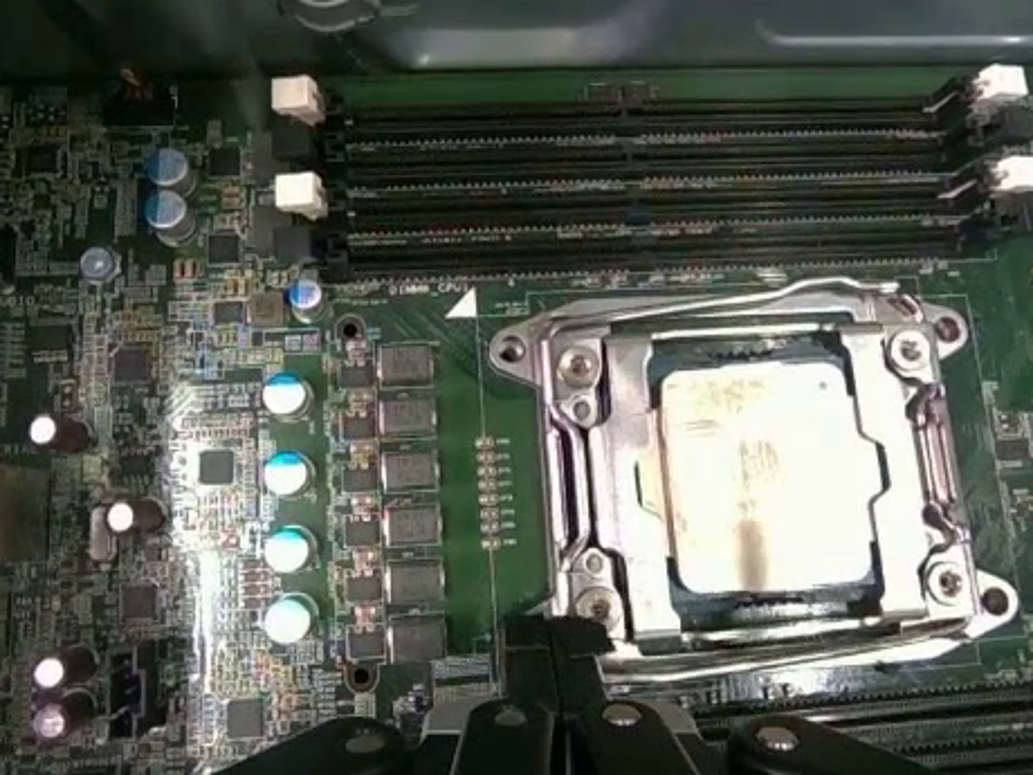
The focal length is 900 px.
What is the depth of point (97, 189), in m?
0.183
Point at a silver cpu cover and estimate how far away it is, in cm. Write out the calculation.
Location: (751, 479)
Edges: (547, 497), (952, 462)
Span in the image = sqrt((952 - 547)^2 + (497 - 462)^2) = 407 px
Real span ≈ 8.2 cm
Depth = focal length * real span / span in the image = 900 * 8.2 / 407 = 18.1 cm
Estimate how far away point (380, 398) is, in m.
0.175
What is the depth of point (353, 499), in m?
0.172
